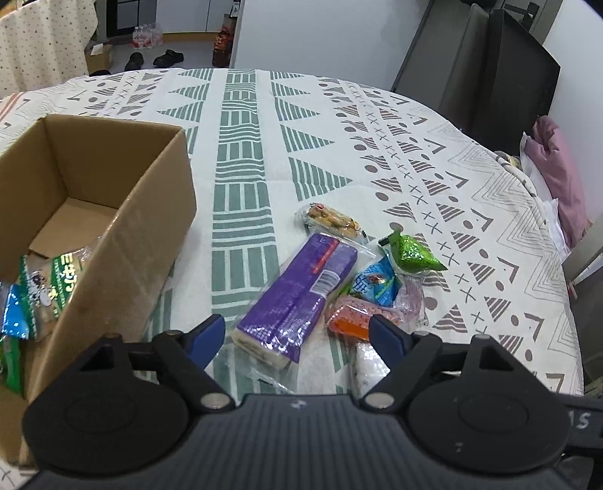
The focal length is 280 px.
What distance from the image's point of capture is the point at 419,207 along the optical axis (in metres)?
0.322

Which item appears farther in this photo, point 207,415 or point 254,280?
point 254,280

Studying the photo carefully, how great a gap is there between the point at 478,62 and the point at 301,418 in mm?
790

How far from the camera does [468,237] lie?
30.5 cm

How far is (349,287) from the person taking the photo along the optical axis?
0.196 metres

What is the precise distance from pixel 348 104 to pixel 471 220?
28.8 centimetres

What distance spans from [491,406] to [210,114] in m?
0.426

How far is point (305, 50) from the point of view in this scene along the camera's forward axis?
118.6cm

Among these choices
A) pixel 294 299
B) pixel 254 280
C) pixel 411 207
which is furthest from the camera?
pixel 411 207

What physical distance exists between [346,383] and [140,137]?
0.738 feet

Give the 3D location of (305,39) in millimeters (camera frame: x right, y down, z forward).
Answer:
(40, -1081, 1134)

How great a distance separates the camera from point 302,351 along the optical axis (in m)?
0.189

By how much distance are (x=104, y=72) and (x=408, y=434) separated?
5.814 ft

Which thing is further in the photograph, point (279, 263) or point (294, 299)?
point (279, 263)

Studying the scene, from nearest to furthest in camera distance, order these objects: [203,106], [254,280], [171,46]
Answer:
[254,280] → [203,106] → [171,46]

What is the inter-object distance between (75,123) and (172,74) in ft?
1.247

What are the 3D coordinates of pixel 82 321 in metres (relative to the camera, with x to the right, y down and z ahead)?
(-0.086, 0.028, 0.086)

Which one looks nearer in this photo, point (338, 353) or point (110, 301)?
point (110, 301)

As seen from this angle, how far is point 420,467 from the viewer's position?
0.121 ft

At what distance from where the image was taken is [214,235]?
236mm

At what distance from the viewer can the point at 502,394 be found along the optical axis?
0.165 ft

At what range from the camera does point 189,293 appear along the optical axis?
0.645 feet

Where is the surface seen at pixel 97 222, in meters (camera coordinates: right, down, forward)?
(-0.176, -0.025, 0.201)
